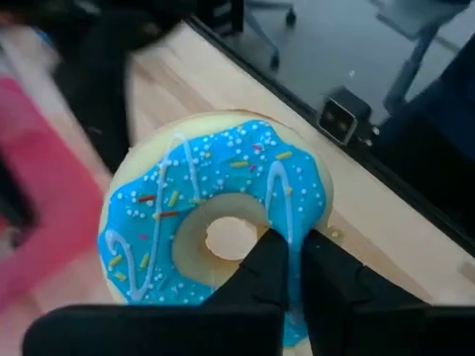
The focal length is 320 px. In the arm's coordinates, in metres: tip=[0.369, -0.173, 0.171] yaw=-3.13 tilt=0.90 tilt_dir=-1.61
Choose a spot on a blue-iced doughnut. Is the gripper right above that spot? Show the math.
Blue-iced doughnut: at (210, 217)
Where the gripper would land: (292, 236)
Gap right in the image: about -0.027 m
Gap up in the image: about 0.002 m
Image right, in the arm's axes = (cos(yaw), sin(yaw)) = (cos(-3.13), sin(-3.13)) = (-1.000, -0.012)
Image up, in the arm's axes = (-sin(yaw), cos(yaw)) = (0.012, -1.000)
Move = gap right * image right + gap up * image up = -0.027 * (-1.000, -0.012) + 0.002 * (0.012, -1.000) = (0.027, -0.002) m
New position = tip + move = (0.369, -0.173) + (0.027, -0.002) = (0.396, -0.175) m
Distance to move = sqrt(0.027^2 + (-0.002)^2) = 0.027 m
Lined up (within 0.02 m)? 0.027 >= 0.02, so no
